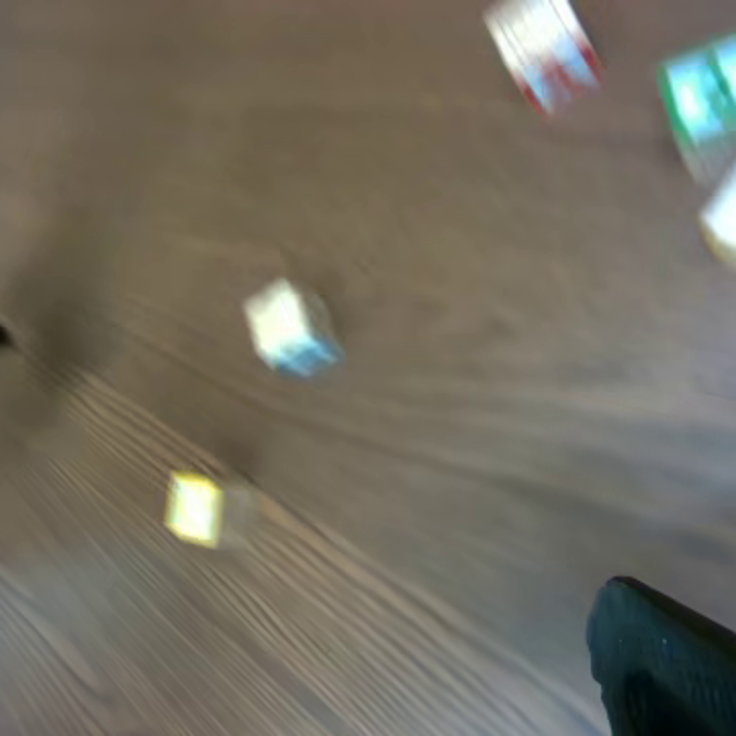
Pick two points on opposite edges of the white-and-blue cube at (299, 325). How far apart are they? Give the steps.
True size ~ 3.9 cm
Endpoints: (254, 344), (326, 315)
Size in the image = sqrt((326 - 254)**2 + (344 - 315)**2) = 78 px
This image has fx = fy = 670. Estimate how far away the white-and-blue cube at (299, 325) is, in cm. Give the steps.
Distance = focal length * true size / size in the image = 670 * 3.9 / 78 = 33.5 cm
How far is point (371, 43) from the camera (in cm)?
36.4
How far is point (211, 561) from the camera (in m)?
0.371
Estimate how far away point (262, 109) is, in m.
0.410
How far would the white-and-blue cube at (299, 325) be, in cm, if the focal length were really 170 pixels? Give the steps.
Distance = focal length * true size / size in the image = 170 * 3.9 / 78 = 8.5 cm
